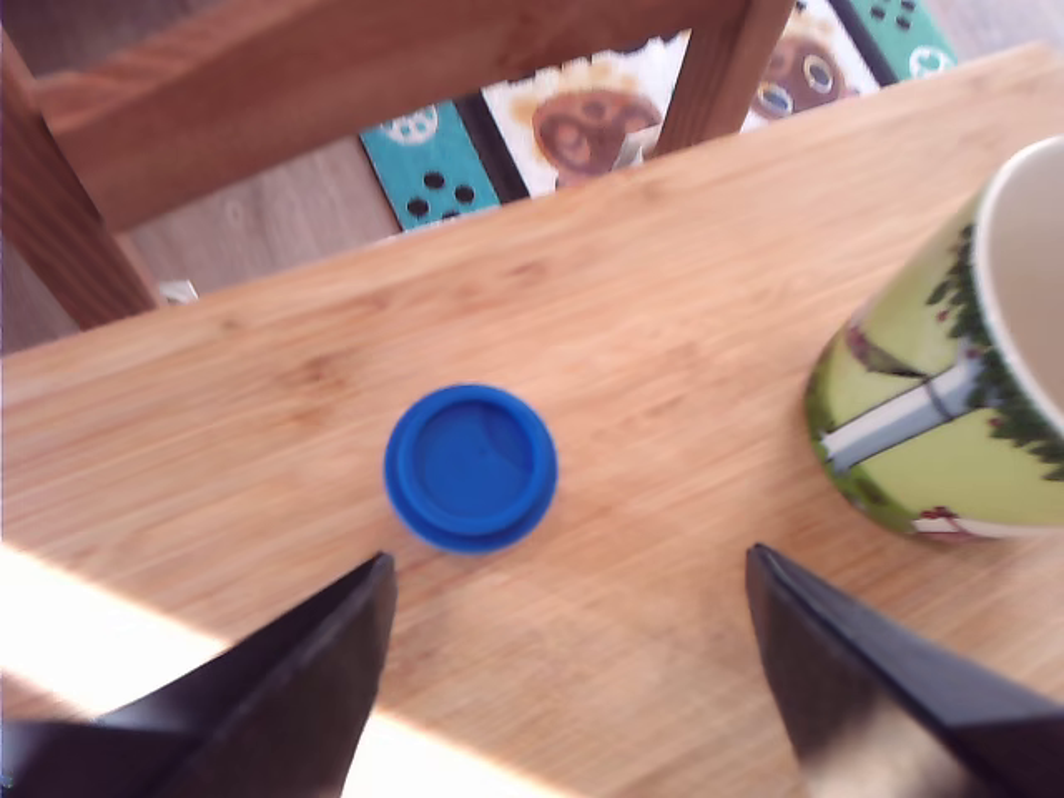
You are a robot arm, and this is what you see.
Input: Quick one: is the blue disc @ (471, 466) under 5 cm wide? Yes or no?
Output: yes
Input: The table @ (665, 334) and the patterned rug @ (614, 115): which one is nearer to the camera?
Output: the table
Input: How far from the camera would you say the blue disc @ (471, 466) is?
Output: 16.0 cm
